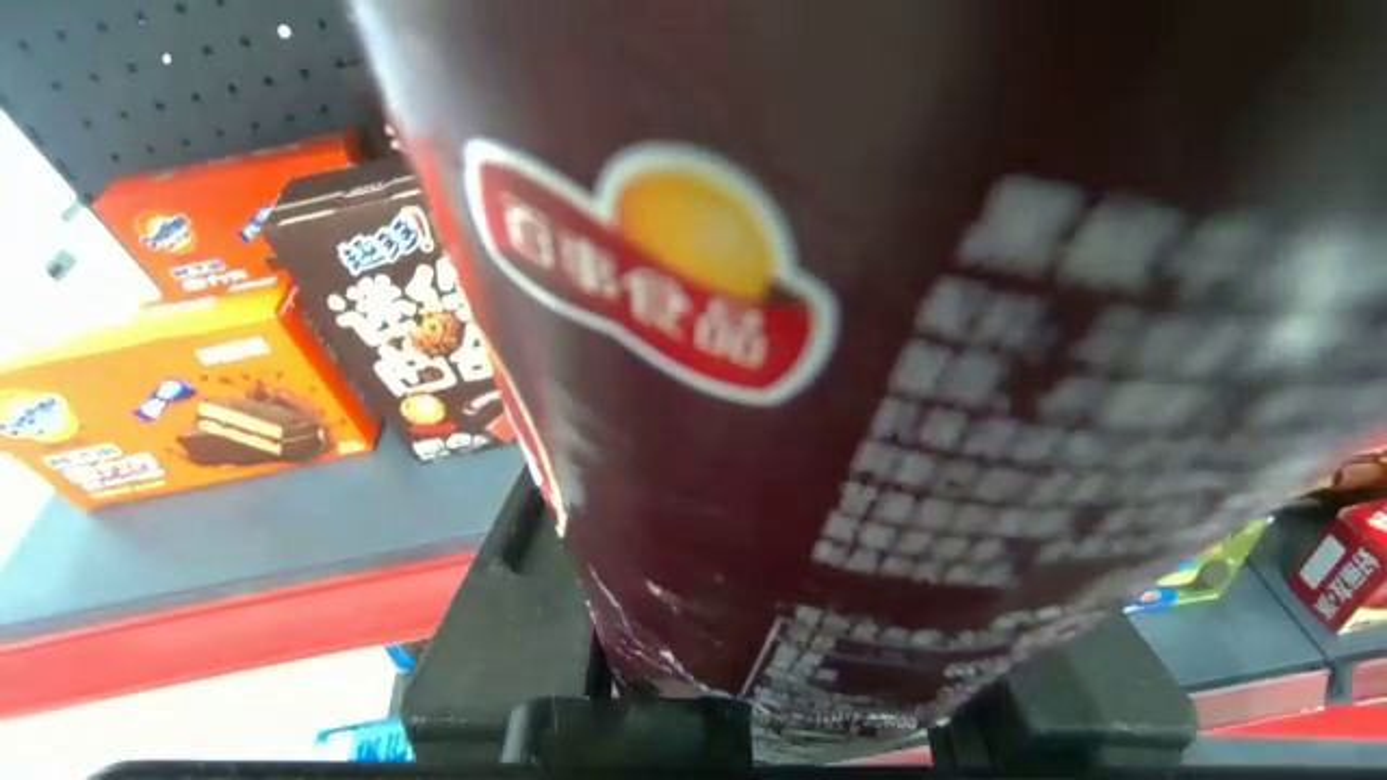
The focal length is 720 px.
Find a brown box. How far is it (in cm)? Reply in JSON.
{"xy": [350, 228], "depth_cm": 28.6}
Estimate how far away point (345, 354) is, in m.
0.326
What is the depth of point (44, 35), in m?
0.419
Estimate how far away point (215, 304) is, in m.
0.334
